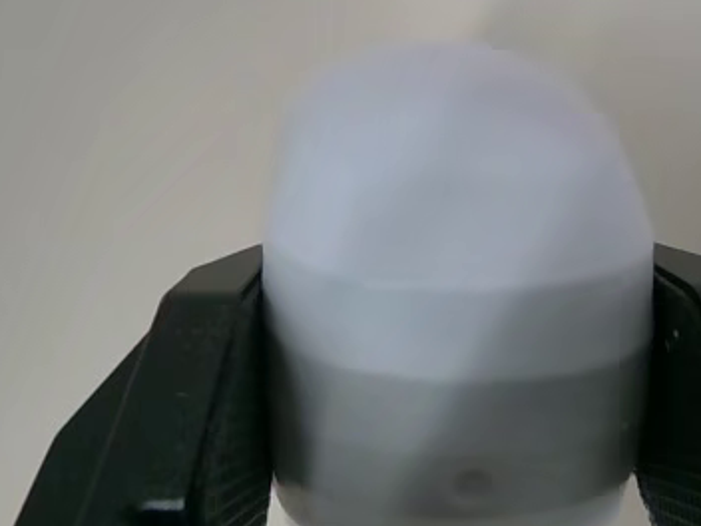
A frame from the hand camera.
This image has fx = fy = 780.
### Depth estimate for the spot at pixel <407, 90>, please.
Roughly 8.1 centimeters from the viewpoint.

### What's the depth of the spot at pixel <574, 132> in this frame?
Roughly 7.7 centimeters.

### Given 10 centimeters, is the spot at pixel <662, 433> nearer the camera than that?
yep

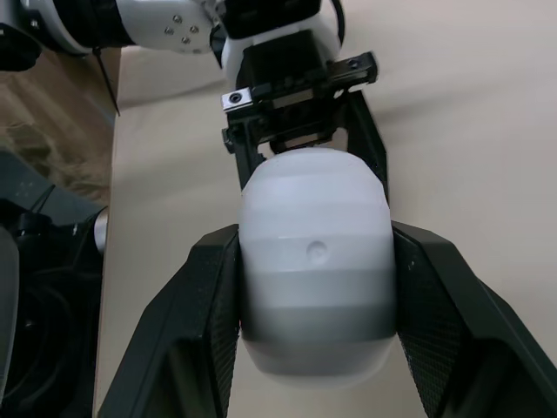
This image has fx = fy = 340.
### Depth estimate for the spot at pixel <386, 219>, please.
Roughly 8.4 centimeters from the viewpoint.

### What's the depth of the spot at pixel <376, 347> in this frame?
Roughly 7.8 centimeters.

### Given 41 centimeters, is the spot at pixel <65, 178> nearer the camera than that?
nope

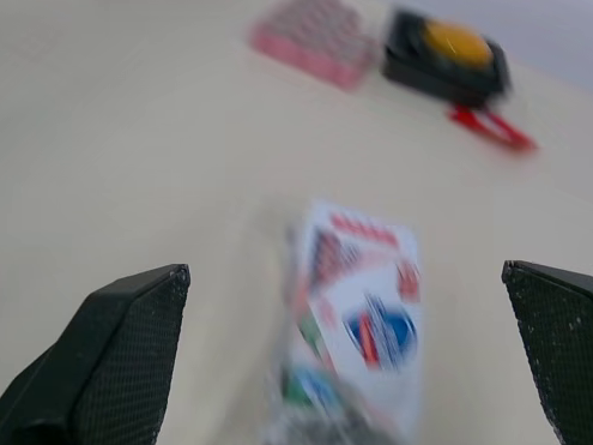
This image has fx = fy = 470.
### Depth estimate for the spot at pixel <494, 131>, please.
Roughly 35.4 centimeters from the viewpoint.

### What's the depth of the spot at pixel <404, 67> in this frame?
Roughly 35.6 centimeters.

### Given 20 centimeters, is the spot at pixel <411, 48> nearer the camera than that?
nope

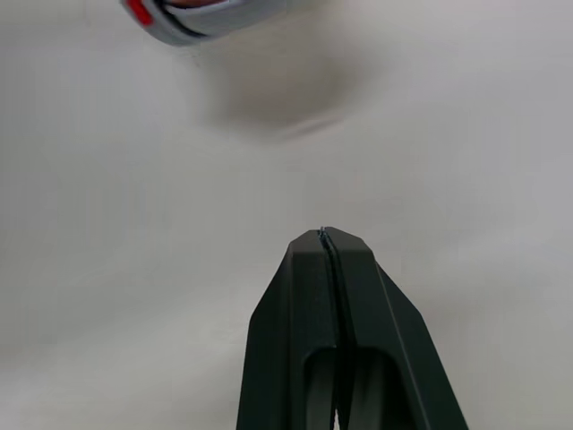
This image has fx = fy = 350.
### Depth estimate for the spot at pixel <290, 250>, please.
Roughly 8.0 centimeters from the viewpoint.

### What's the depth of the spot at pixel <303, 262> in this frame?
Roughly 7.2 centimeters.

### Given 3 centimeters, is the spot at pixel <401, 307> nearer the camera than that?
nope

